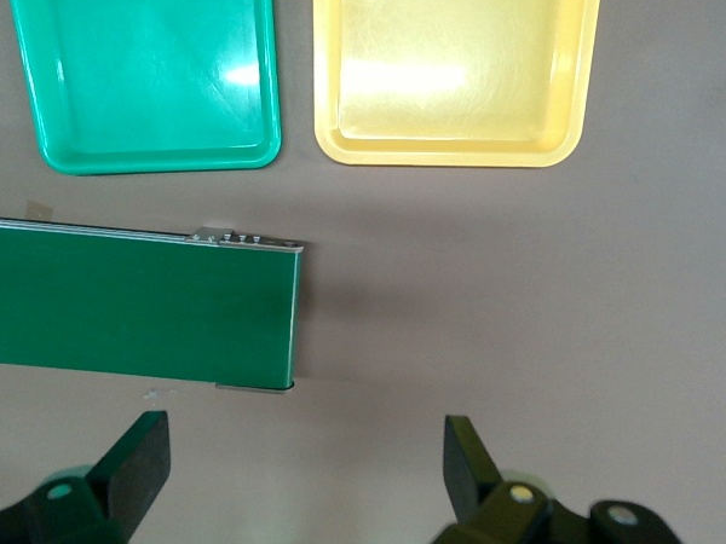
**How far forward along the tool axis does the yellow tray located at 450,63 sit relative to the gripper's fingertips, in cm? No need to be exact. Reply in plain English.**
The along-axis distance from the fingertips to the yellow tray located at 450,63 works out to 33 cm.

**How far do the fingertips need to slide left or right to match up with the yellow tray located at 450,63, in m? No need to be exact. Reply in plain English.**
The horizontal offset in the image from the tool tip to the yellow tray located at 450,63 is 0.12 m right.

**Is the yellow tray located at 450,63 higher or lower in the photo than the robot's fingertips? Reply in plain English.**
In the photo, the yellow tray located at 450,63 appears higher than the robot's fingertips.

